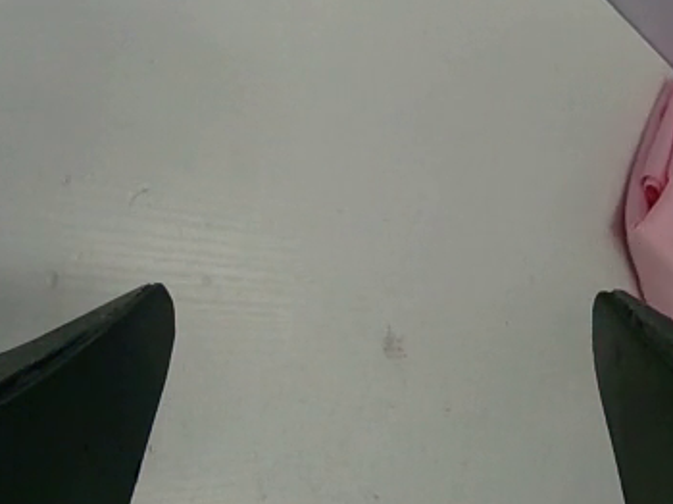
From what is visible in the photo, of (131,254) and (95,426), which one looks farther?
(131,254)

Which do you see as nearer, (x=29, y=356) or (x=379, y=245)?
(x=29, y=356)

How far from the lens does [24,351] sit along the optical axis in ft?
0.364

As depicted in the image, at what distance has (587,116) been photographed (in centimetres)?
50.7

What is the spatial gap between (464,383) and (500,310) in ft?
0.170

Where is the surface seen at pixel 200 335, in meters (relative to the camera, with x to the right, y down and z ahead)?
(-0.045, 0.028, 0.263)

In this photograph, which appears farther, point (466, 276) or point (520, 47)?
point (520, 47)

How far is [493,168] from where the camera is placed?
41.1 cm

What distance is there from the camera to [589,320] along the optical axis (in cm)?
51.6

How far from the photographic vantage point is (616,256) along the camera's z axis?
1.815 feet

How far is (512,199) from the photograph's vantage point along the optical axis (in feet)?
1.400

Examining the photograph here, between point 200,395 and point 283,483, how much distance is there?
5.7 centimetres

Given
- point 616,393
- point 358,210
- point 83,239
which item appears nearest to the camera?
point 616,393

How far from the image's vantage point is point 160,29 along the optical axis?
0.247 m

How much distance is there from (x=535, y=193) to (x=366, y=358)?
18.0 centimetres

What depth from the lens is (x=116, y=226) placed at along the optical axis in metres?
0.238

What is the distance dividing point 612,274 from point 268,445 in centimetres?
35.0

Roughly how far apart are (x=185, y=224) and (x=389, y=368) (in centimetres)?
13.0

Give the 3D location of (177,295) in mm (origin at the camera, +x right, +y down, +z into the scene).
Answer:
(-52, 14, 256)

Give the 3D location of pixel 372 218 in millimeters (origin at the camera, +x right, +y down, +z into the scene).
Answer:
(16, -15, 332)

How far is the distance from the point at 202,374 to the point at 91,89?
0.100m

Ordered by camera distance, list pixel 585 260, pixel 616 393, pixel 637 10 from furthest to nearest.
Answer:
pixel 637 10, pixel 585 260, pixel 616 393

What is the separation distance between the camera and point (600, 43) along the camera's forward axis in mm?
522
